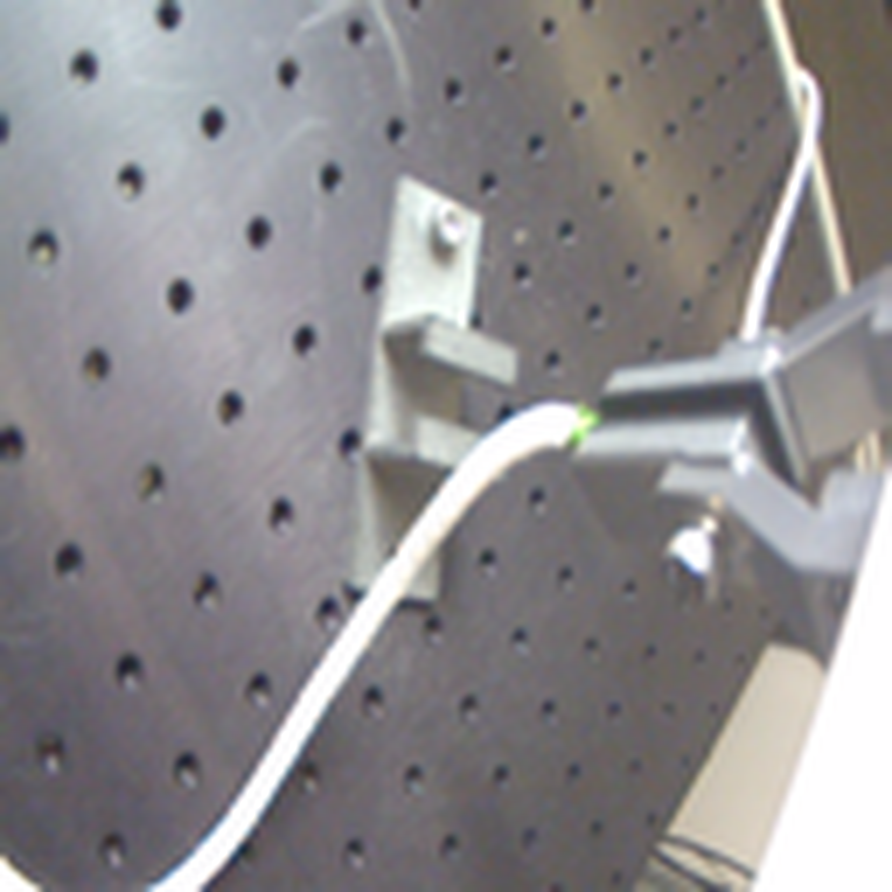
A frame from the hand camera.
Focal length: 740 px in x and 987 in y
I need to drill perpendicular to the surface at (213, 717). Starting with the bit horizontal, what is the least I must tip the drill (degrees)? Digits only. 90
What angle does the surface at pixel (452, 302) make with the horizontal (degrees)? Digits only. 2
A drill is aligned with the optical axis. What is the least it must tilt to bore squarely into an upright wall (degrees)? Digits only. 55
